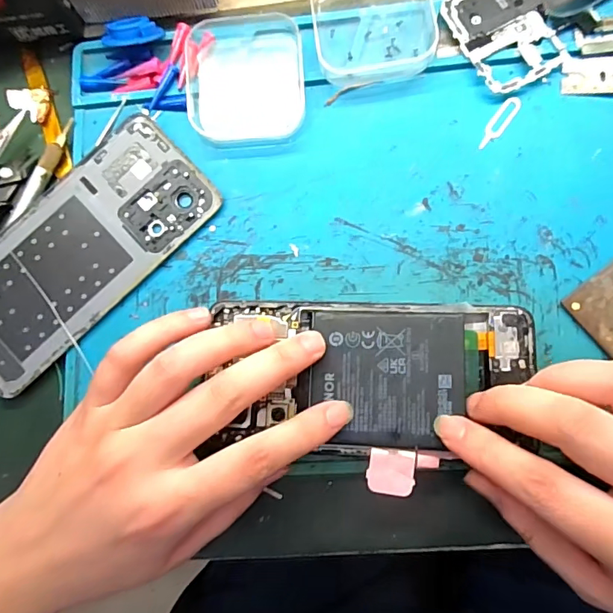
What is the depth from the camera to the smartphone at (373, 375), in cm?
22.6
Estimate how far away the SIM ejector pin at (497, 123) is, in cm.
24.5
